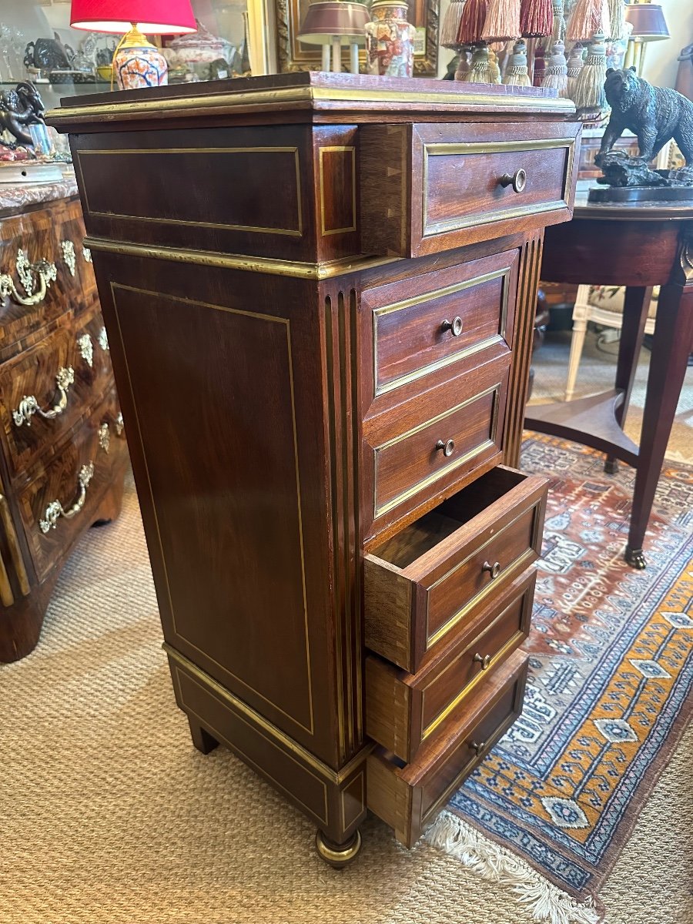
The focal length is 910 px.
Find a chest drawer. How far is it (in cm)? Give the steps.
Position in the image: (462, 183)
Opposite edges: (362, 198), (577, 165)
Apparent span = √((577 - 362)² + (198 - 165)²) = 218 px
True span ≈ 22.9 cm
Distance = focal length × true span / apparent span = 910 × 22.9 / 218 = 95.6 cm
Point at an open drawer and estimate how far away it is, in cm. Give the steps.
Position in the image: (451, 564)
Opposite edges: (366, 645), (540, 477)
Apparent span = √((540 - 366)² + (645 - 477)²) = 242 px
True span ≈ 31.2 cm
Distance = focal length × true span / apparent span = 910 × 31.2 / 242 = 117.3 cm
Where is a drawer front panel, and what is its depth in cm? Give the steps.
Position in the image: (444, 757)
Opposite edges: (383, 819), (526, 657)
Apparent span = √((526 - 383)² + (819 - 657)²) = 216 px
True span ≈ 30.2 cm
Distance = focal length × true span / apparent span = 910 × 30.2 / 216 = 127.2 cm
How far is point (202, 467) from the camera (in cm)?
116.6
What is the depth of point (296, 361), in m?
0.974
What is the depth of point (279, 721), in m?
1.262
